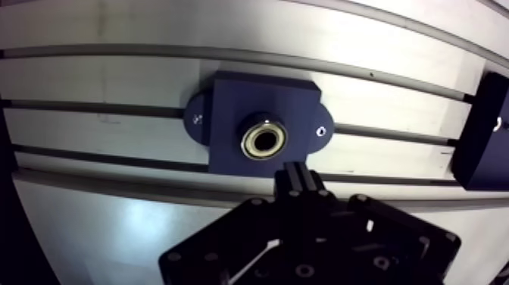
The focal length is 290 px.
Operator: How far does the camera sit from the metal bearing?
Robot: 207 mm
Operator: To grasp the dark blue housing, what opening width is needed?
Robot: 78 mm
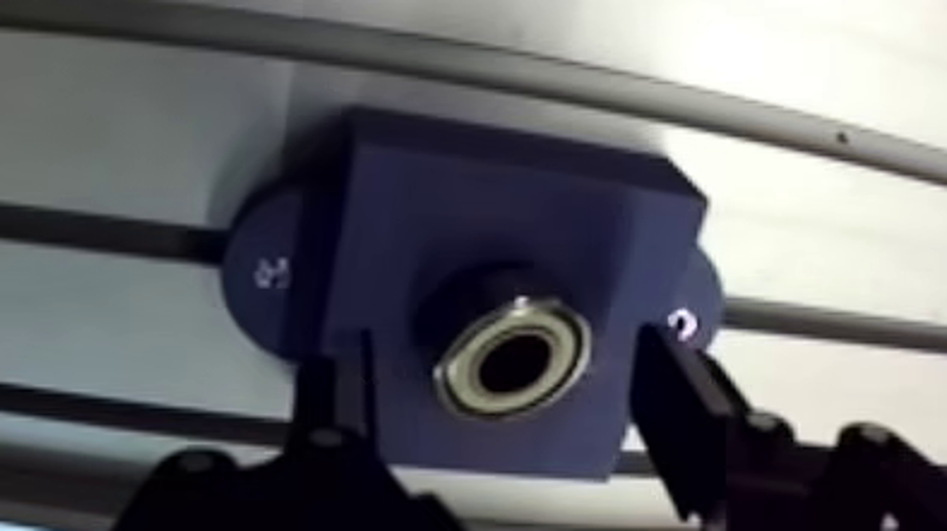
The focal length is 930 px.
Operator: How far does the camera sit from the slotted table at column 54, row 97?
Robot: 189 mm
